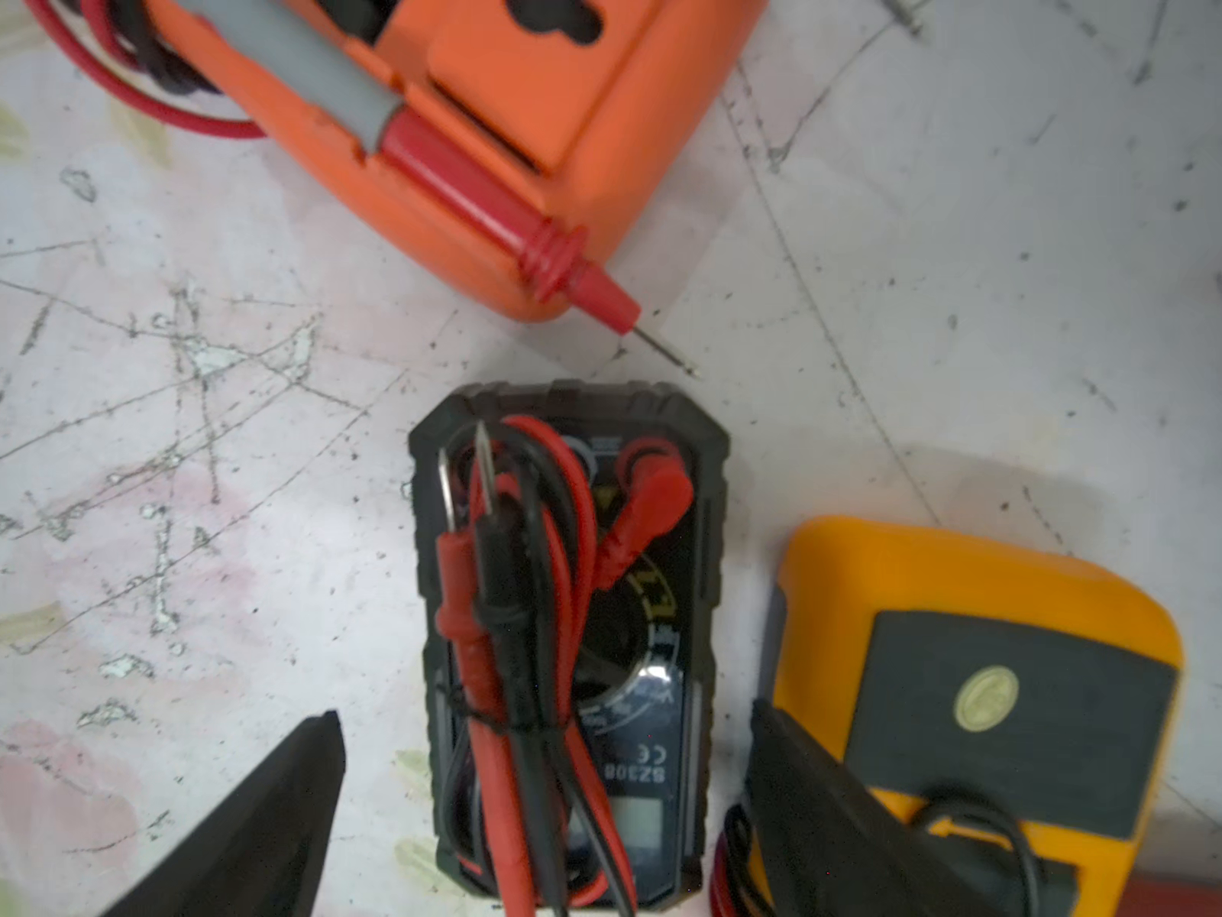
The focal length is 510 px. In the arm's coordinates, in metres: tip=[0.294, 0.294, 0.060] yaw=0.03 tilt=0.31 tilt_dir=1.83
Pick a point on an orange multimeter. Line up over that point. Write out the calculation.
Orange multimeter: pixel (525, 119)
Spot straight below the gripper: (540, 741)
Error right in the image ~ -0.003 m
Error up in the image ~ 0.100 m
Image right, in the arm's axes = (cos(yaw), sin(yaw)) = (cos(0.03), sin(0.03)) = (1.000, 0.030)
Image up, in the arm's axes = (-sin(yaw), cos(yaw)) = (-0.030, 1.000)
Move = error right * image right + error up * image up = -0.003 * (1.000, 0.030) + 0.100 * (-0.030, 1.000) = (-0.006, 0.100) m
Target = tip + move = (0.294, 0.294) + (-0.006, 0.100) = (0.288, 0.394) m
Distance to move = sqrt((-0.006)**2 + 0.100**2) = 0.100 m
Already lined up (within 0.02 m)? 0.100 >= 0.02, so no
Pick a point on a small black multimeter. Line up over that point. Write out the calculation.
Small black multimeter: pixel (566, 636)
Spot straight below the gripper: (540, 741)
Error right in the image ~ 0.005 m
Error up in the image ~ 0.023 m
Image right, in the arm's axes = (cos(yaw), sin(yaw)) = (cos(0.03), sin(0.03)) = (1.000, 0.030)
Image up, in the arm's axes = (-sin(yaw), cos(yaw)) = (-0.030, 1.000)
Move = error right * image right + error up * image up = 0.005 * (1.000, 0.030) + 0.023 * (-0.030, 1.000) = (0.004, 0.023) m
Target = tip + move = (0.294, 0.294) + (0.004, 0.023) = (0.298, 0.317) m
Distance to move = sqrt(0.004**2 + 0.023**2) = 0.023 m
Already lined up (within 0.02 m)? 0.023 >= 0.02, so no
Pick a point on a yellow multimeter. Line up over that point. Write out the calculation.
Yellow multimeter: pixel (961, 636)
Spot straight below the gripper: (540, 741)
Error right in the image ~ 0.080 m
Error up in the image ~ 0.018 m
Image right, in the arm's axes = (cos(yaw), sin(yaw)) = (cos(0.03), sin(0.03)) = (1.000, 0.030)
Image up, in the arm's axes = (-sin(yaw), cos(yaw)) = (-0.030, 1.000)
Move = error right * image right + error up * image up = 0.080 * (1.000, 0.030) + 0.018 * (-0.030, 1.000) = (0.079, 0.020) m
Target = tip + move = (0.294, 0.294) + (0.079, 0.020) = (0.373, 0.314) m
Distance to move = sqrt(0.079**2 + 0.020**2) = 0.081 m
Already lined up (within 0.02 m)? 0.081 >= 0.02, so no
